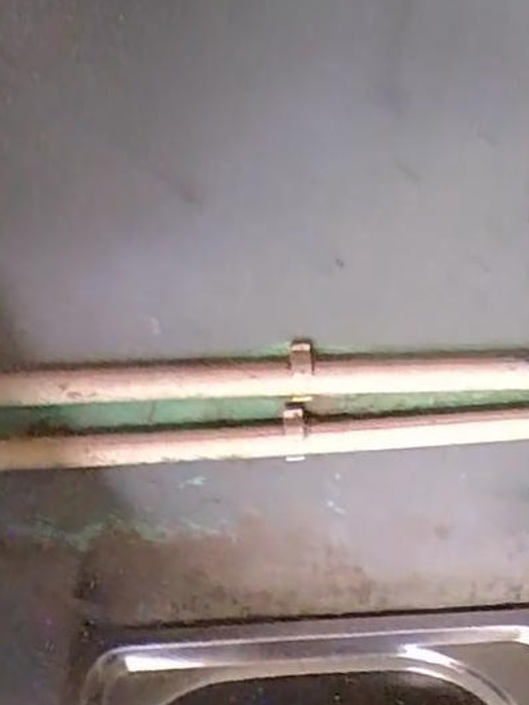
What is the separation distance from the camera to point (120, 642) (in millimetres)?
649

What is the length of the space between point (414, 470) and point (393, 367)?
0.099 meters

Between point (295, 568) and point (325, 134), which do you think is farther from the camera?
point (295, 568)

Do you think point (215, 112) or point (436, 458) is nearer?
point (215, 112)

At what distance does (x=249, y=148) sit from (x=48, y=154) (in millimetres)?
128

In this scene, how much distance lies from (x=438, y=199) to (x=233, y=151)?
11.0 cm

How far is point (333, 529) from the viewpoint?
0.593 metres

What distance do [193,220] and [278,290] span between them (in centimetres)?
6.5

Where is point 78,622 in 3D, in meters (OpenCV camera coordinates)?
(-0.161, 0.234, 0.659)

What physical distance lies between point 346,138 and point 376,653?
451 millimetres

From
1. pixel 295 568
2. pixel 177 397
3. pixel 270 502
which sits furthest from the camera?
pixel 295 568

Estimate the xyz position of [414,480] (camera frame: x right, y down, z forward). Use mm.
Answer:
(108, 92, 551)

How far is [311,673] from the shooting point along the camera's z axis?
0.643m

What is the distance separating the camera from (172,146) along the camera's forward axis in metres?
0.427

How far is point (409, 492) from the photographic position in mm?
562

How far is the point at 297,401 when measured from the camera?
0.503 meters

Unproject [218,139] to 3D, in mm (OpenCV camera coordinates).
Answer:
(-23, -105, 408)

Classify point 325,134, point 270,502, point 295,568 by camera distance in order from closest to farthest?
point 325,134
point 270,502
point 295,568

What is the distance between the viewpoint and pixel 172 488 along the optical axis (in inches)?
22.09

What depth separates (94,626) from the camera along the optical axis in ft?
2.164

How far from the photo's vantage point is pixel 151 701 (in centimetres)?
64.8

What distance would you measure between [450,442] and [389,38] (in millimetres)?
273

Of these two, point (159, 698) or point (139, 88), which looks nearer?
point (139, 88)
